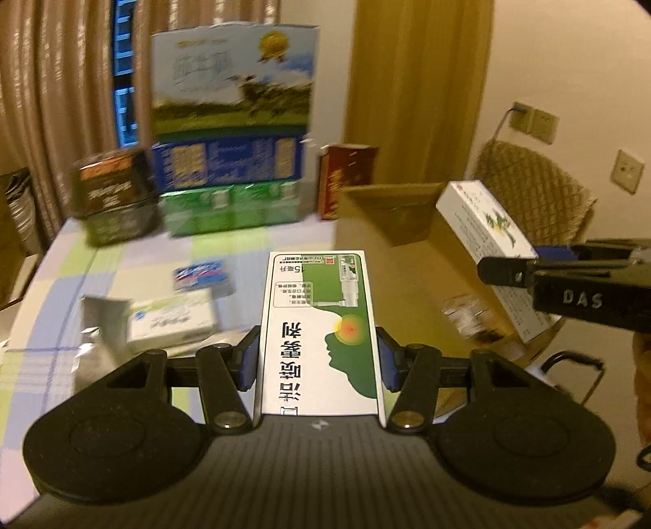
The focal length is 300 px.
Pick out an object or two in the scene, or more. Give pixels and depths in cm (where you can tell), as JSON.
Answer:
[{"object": "red box", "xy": [346, 179]}, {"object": "checked tablecloth", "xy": [122, 261], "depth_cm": 47.3}, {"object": "white medicine box", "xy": [171, 322], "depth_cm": 35.3}, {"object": "dark tin", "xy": [110, 191], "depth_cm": 44.3}, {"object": "cardboard box", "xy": [391, 212], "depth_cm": 51.5}, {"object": "parrot box", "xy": [484, 220]}]

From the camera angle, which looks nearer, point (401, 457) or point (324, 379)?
point (401, 457)

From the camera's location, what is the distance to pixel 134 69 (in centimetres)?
99.5

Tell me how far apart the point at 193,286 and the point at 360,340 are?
0.339 meters

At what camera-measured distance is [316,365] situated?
4.72 inches

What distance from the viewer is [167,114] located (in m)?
0.412

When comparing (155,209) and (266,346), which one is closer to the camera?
(266,346)

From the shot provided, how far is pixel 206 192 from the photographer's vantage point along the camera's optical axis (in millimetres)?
511

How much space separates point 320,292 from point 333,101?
0.769 m

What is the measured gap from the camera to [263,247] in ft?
1.783

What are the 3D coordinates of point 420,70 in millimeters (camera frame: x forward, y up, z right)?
(696, 523, 278)

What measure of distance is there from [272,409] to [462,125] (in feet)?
3.350

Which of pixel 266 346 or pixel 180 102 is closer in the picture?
pixel 266 346

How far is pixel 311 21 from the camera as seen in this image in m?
0.791

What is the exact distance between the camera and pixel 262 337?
0.128m

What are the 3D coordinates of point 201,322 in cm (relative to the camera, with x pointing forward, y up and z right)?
(35.9, -8.1, -15.1)

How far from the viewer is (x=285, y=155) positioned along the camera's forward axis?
0.523m

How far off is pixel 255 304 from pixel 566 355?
552 mm
